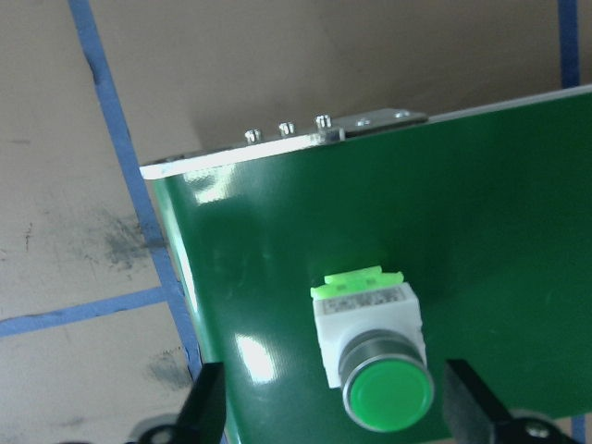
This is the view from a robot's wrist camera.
Seen from the camera, of pixel (142, 127) and the belt at (499, 212) the further one is pixel (142, 127).
Relative to pixel (555, 267), pixel (151, 335) is further back by 7.6 centimetres.
Seen from the camera, the button at (376, 347) lies at a depth of 15.0 centimetres.
Pixel (94, 318) sits 25.9 centimetres from the camera.
